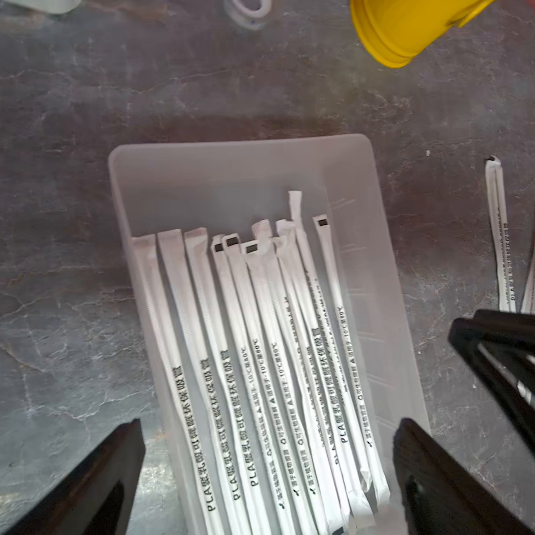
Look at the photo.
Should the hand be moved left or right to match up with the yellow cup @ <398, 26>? right
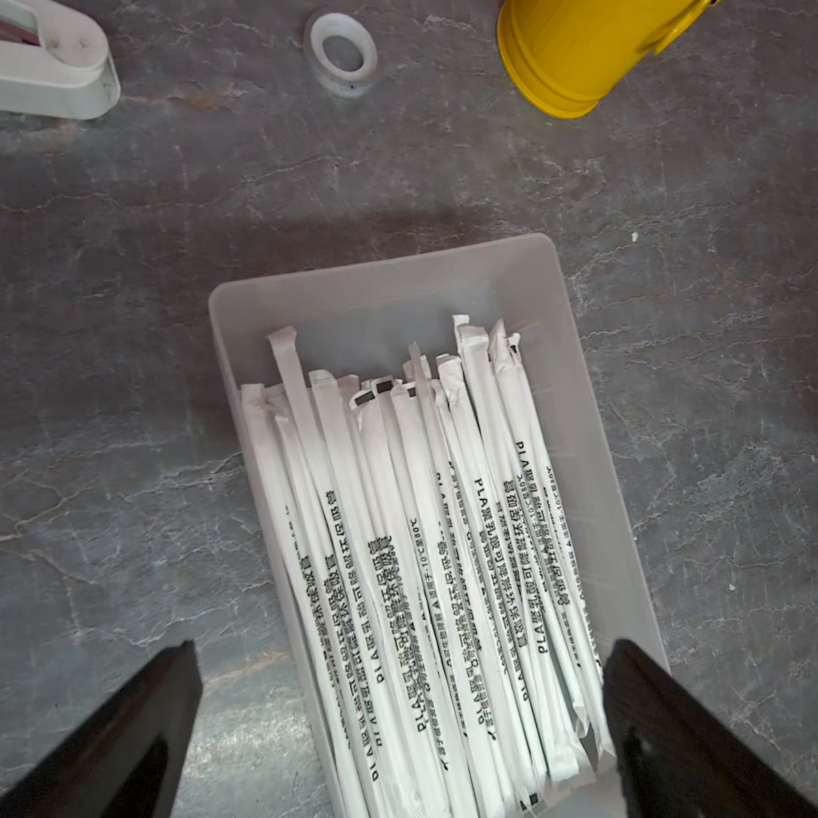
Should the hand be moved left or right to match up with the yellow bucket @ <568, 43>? right
